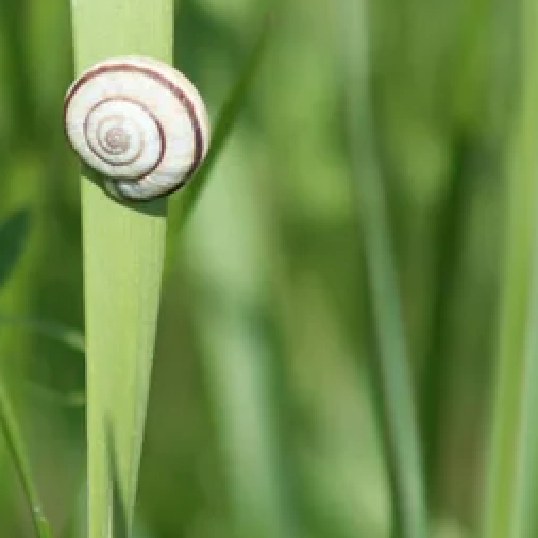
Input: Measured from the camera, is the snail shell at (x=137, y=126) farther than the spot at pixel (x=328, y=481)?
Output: no
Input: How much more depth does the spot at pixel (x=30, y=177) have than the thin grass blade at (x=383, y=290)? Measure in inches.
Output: roughly 2.5 inches
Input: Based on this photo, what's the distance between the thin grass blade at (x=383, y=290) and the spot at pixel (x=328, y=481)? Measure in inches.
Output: roughly 4.5 inches
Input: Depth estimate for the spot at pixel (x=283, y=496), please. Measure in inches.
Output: roughly 14.3 inches
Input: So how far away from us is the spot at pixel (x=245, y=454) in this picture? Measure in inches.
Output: roughly 14.6 inches
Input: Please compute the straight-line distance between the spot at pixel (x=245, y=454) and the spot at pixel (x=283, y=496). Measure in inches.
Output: roughly 0.5 inches
